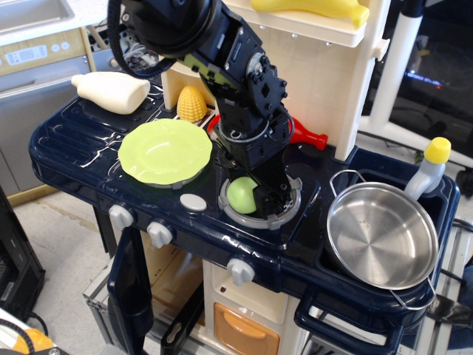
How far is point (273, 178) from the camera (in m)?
0.371
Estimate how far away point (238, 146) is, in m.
0.360
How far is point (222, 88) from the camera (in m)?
0.326
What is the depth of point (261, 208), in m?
0.395
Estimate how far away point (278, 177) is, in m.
0.371
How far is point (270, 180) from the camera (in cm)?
37.0
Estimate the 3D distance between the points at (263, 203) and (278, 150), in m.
0.047
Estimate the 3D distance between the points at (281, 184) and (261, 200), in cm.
2.5
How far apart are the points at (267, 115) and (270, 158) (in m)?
0.060
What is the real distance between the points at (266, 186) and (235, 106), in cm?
8.0
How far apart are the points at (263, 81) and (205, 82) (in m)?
0.045
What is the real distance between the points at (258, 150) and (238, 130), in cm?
2.9
